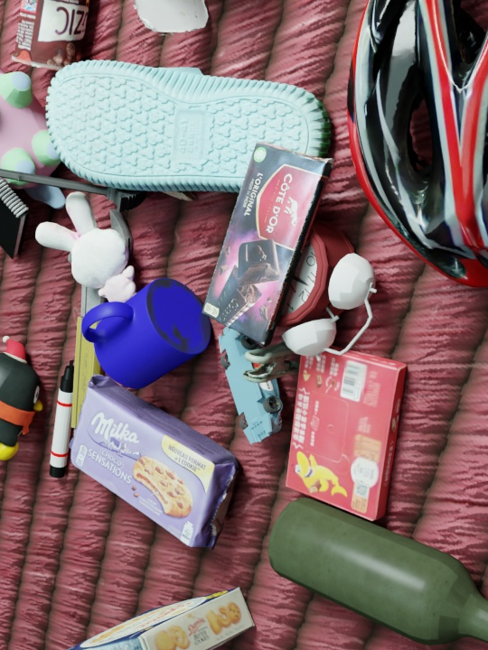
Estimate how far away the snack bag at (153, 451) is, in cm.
83.4
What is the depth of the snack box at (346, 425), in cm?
69.7
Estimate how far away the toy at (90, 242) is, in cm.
83.8
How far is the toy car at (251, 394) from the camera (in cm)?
74.7
